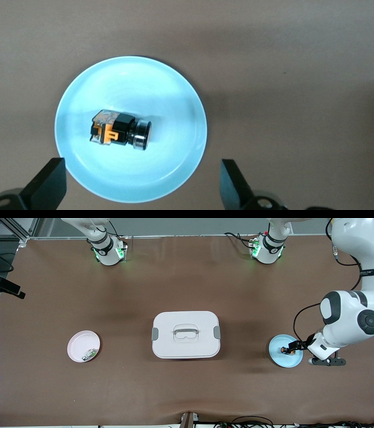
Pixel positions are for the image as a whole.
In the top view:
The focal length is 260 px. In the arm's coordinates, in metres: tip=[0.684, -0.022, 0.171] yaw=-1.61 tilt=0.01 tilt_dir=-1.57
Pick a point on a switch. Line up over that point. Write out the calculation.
Switch: pixel (120, 130)
Spot straight below the gripper: (150, 111)
Gap right in the picture ≈ -0.033 m
Gap up in the picture ≈ -0.013 m
Picture right, in the arm's axes = (cos(yaw), sin(yaw)) = (cos(-1.61), sin(-1.61)) = (-0.039, -0.999)
Picture up, in the arm's axes = (-sin(yaw), cos(yaw)) = (0.999, -0.039)
Move = gap right × picture right + gap up × picture up = -0.033 × (-0.039, -0.999) + (-0.013) × (0.999, -0.039) = (-0.012, 0.033) m
New position = tip + move = (0.684, -0.022) + (-0.012, 0.033) = (0.672, 0.011) m
Distance to move = √((-0.012)² + 0.033²) = 0.035 m
Lined up before the move (within 0.02 m)? 0.035 ≥ 0.02, so no
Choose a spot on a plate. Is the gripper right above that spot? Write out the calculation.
Plate: pixel (144, 86)
Spot straight below the gripper: (150, 111)
Gap right in the picture ≈ -0.005 m
Gap up in the picture ≈ 0.033 m
Picture right, in the arm's axes = (cos(yaw), sin(yaw)) = (cos(-1.61), sin(-1.61)) = (-0.039, -0.999)
Picture up, in the arm's axes = (-sin(yaw), cos(yaw)) = (0.999, -0.039)
Move = gap right × picture right + gap up × picture up = -0.005 × (-0.039, -0.999) + 0.033 × (0.999, -0.039) = (0.033, 0.004) m
New position = tip + move = (0.684, -0.022) + (0.033, 0.004) = (0.717, -0.018) m
Distance to move = √(0.033² + 0.004²) = 0.033 m
Lined up (within 0.02 m)? 0.033 ≥ 0.02, so no
